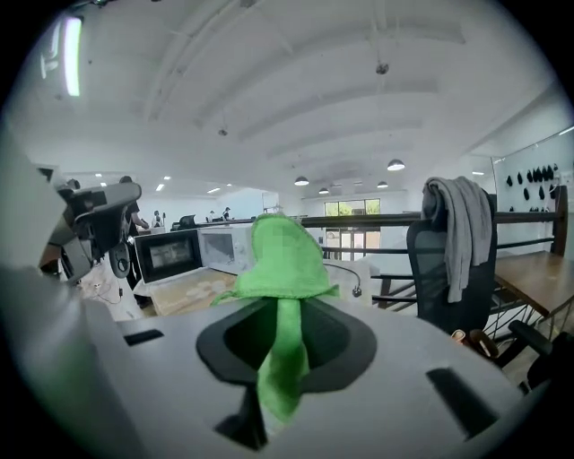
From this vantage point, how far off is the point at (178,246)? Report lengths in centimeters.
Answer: around 62.1 cm
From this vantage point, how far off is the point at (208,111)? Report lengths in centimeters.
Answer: around 225.6 cm
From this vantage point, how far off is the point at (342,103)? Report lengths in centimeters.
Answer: around 235.1 cm
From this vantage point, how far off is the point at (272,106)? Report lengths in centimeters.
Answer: around 253.5 cm
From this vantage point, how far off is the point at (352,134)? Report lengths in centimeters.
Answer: around 340.0 cm
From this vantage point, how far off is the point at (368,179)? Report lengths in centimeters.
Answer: around 539.7 cm
